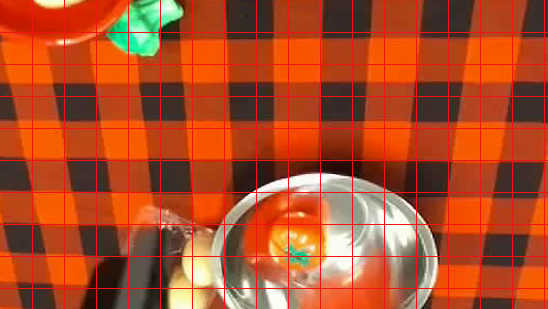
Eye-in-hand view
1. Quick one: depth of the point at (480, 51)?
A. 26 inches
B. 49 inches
A.
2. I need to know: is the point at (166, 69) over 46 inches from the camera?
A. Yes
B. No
B.
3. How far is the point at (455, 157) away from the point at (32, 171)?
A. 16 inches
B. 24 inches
A.
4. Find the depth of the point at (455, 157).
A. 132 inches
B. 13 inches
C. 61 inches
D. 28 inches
D.
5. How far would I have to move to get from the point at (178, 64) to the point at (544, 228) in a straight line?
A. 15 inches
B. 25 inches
A.
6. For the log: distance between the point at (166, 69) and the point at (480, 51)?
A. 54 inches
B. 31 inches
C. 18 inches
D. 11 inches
D.
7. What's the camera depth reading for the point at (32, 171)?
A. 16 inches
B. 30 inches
B.
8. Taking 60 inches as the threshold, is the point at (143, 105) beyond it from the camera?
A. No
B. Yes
A.
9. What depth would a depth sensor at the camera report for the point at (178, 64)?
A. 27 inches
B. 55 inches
A.
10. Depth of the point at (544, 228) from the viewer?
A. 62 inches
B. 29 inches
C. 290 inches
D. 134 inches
B.
